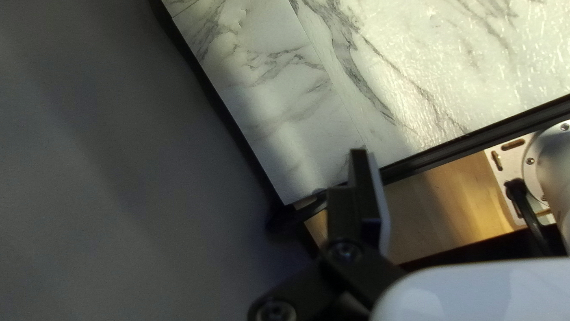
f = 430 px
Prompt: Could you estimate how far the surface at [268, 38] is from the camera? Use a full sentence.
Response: In camera coordinates, the surface at [268, 38] has a depth of 0.582 m.

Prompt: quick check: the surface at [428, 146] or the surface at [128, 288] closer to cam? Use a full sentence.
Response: Between the surface at [128, 288] and the surface at [428, 146], the nearer to the camera turns out to be the surface at [128, 288].

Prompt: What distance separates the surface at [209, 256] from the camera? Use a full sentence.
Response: The depth of the surface at [209, 256] is 0.545 m.

